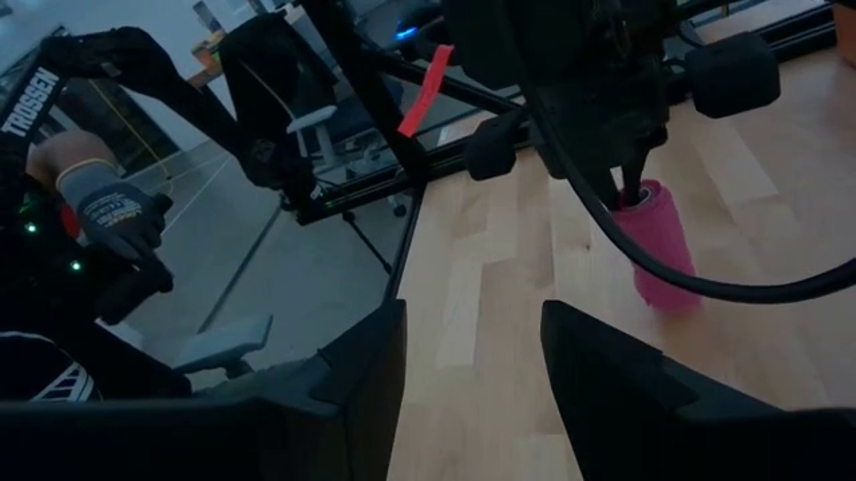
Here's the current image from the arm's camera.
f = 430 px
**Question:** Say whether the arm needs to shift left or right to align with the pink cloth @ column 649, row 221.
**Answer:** right

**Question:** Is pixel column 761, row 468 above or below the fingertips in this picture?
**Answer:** below

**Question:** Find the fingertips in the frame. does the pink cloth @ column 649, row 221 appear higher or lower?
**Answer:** higher

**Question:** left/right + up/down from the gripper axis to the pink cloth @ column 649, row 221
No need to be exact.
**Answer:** right 0.15 meters / down 0.04 meters

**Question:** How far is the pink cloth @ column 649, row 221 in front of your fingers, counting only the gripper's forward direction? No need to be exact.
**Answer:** 0.20 meters

